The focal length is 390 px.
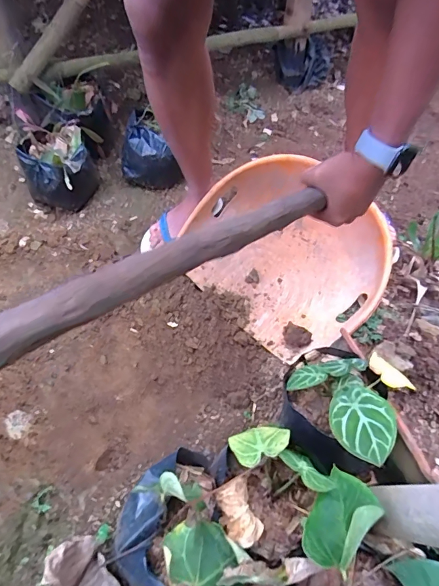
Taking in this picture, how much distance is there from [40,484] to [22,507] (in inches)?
2.16

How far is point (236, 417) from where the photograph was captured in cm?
71.5

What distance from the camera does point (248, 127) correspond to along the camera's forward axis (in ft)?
3.81

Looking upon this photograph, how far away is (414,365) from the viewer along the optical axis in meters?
0.75

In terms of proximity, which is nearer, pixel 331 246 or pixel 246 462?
pixel 246 462

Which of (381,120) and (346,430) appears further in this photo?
(346,430)

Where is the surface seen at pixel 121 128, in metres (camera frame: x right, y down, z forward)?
(-0.263, -0.443, 1.057)

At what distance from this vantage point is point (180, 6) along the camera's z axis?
479mm

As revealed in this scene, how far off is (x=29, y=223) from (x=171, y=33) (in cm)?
58.0

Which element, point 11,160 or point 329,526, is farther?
point 11,160

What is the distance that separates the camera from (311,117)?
3.923 feet

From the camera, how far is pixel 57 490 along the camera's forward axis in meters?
0.65

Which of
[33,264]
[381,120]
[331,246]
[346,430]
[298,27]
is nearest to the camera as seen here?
[381,120]

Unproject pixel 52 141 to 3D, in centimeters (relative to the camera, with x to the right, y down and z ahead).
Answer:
(-38.1, -34.5, 89.5)

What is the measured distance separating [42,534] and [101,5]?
1470 mm

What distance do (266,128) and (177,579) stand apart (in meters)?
1.11

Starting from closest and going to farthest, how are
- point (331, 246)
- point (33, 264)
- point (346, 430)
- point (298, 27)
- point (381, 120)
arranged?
1. point (381, 120)
2. point (346, 430)
3. point (33, 264)
4. point (331, 246)
5. point (298, 27)

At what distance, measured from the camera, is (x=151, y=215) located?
0.95m

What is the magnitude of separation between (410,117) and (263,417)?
52.2 centimetres

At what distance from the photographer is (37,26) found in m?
1.33

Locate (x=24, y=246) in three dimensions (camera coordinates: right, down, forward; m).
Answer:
(-0.434, -0.104, 0.875)

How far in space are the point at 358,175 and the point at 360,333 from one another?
1.359 feet

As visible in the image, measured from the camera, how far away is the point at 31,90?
911 mm
